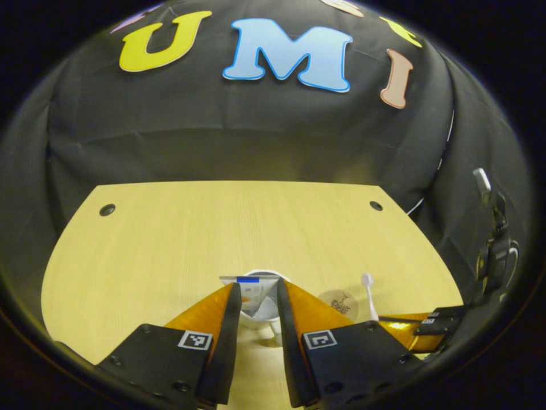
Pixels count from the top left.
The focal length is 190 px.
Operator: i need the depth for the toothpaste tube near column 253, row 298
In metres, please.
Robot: The depth is 0.143 meters.
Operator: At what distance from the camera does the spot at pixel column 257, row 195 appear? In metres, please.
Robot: 0.531 meters or so.
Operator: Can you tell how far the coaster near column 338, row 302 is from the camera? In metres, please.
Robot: Its depth is about 0.287 meters.
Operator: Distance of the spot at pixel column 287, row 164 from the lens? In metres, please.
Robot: About 0.598 meters from the camera.
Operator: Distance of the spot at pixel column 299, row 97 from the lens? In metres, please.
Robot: Estimated at 0.455 meters.
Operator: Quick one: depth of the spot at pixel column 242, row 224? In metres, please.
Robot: Roughly 0.421 meters from the viewpoint.
